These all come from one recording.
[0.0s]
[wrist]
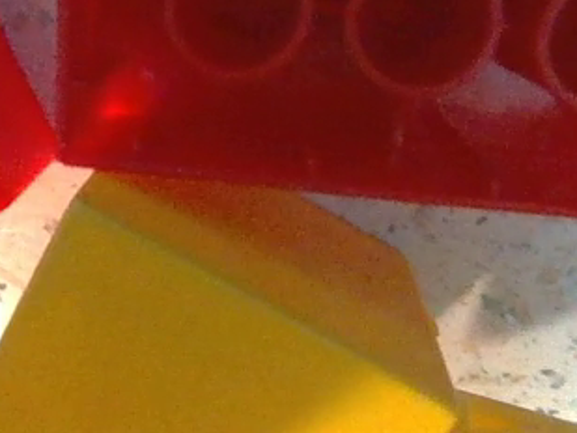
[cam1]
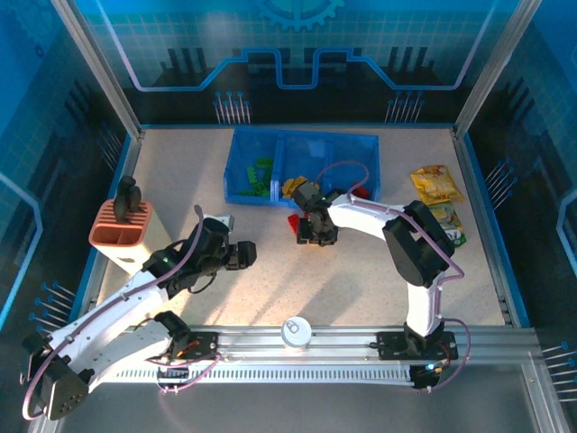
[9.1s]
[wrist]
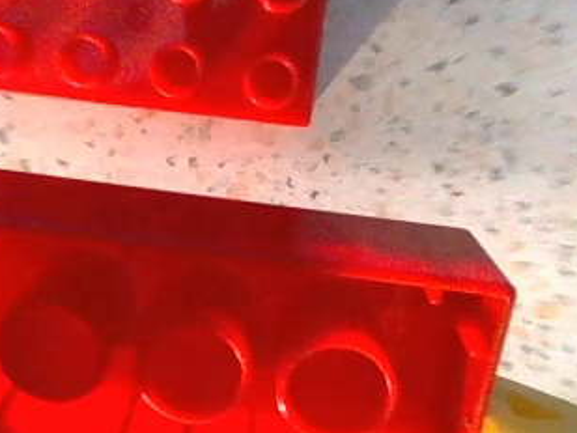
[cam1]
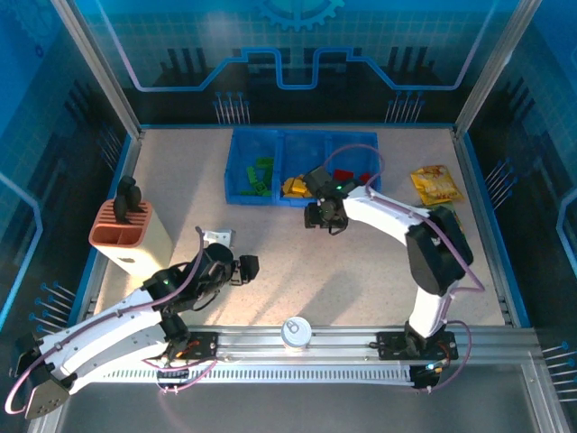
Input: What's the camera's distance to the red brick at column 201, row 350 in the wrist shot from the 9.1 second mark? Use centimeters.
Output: The depth is 7.8 cm.
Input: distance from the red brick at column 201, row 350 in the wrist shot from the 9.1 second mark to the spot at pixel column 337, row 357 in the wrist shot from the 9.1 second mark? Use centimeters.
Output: Just about 1.4 cm.
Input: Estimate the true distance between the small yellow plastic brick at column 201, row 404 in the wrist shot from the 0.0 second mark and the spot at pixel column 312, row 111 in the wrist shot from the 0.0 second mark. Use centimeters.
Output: About 2.8 cm.
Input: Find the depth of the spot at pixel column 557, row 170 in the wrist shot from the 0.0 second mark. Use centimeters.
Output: About 7.0 cm.
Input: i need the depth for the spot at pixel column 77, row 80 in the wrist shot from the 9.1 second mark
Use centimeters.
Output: 12.0 cm from the camera.
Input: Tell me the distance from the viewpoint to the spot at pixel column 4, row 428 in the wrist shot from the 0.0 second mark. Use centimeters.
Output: I'd say 6.8 cm.
